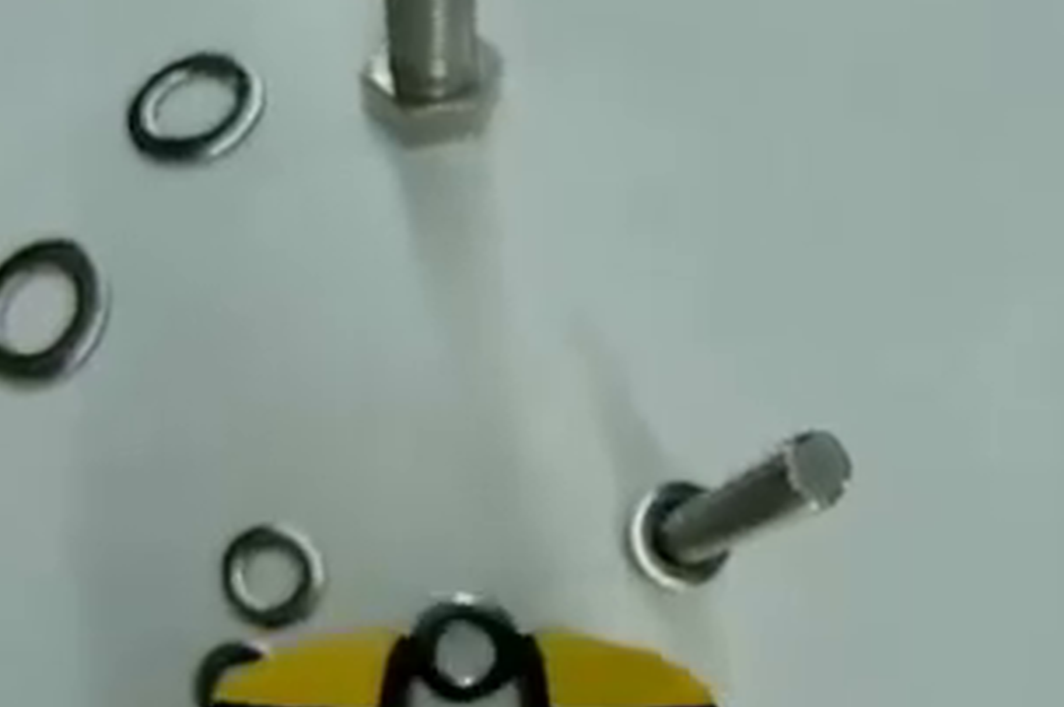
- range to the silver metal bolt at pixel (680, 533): 4.5 inches.
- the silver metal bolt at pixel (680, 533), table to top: 2.4 inches.
